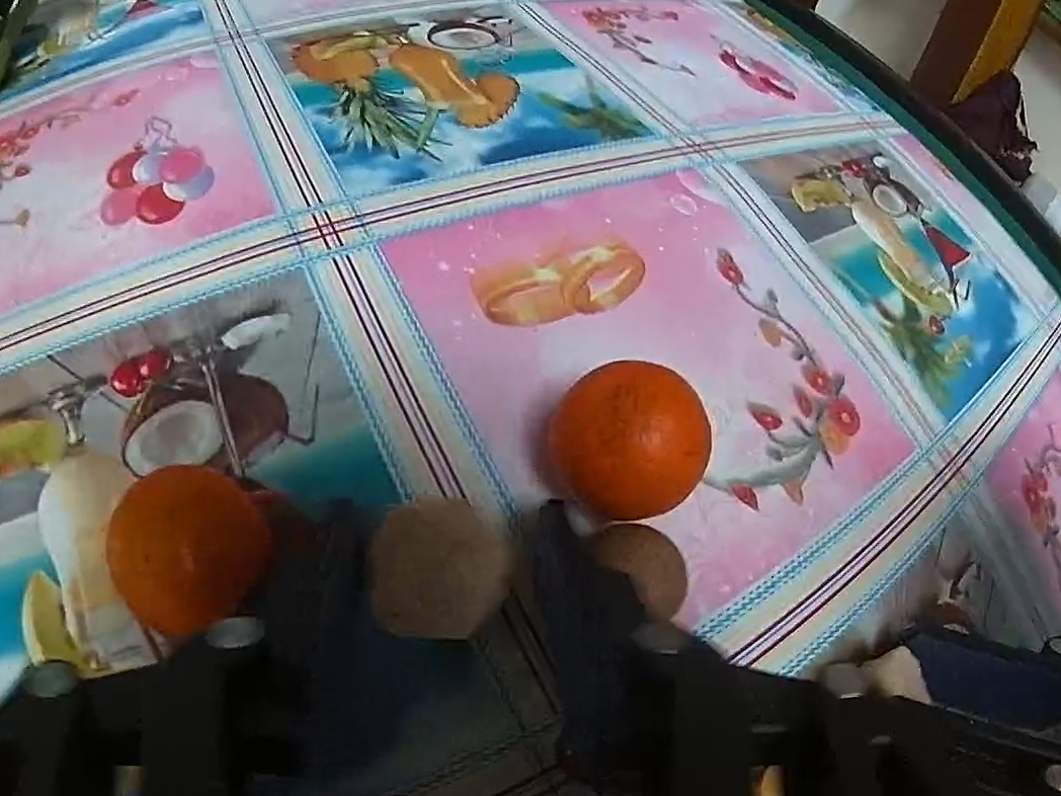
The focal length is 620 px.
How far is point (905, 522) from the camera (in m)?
0.13
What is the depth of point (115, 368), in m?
0.14
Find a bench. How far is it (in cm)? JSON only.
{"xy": [654, 102], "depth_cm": 23.5}
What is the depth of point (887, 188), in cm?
22.4
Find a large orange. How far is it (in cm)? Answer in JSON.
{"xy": [629, 442], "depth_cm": 11.5}
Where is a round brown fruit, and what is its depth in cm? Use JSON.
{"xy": [441, 573], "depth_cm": 10.7}
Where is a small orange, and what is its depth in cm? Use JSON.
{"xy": [188, 548], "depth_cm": 9.5}
